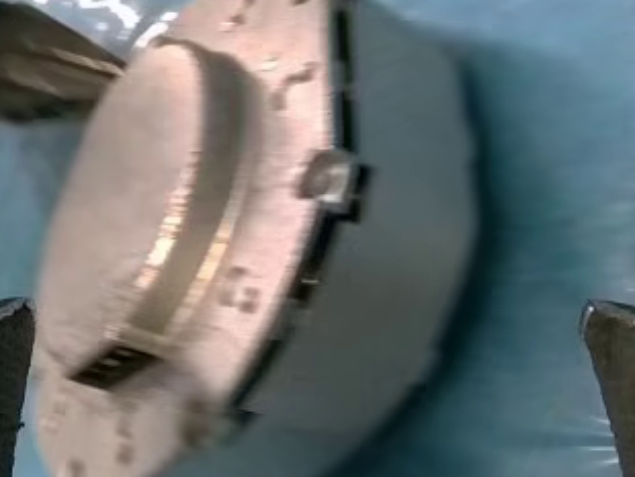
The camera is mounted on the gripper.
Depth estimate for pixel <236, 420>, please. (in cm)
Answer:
It's roughly 11.3cm from the lens.
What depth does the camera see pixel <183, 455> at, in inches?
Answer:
It's 4.5in away.
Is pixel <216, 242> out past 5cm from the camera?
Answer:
Yes
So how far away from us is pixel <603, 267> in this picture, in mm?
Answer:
Somewhere near 115mm.
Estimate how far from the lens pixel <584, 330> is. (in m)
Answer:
0.106m or so.
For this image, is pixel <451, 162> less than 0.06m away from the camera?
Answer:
No
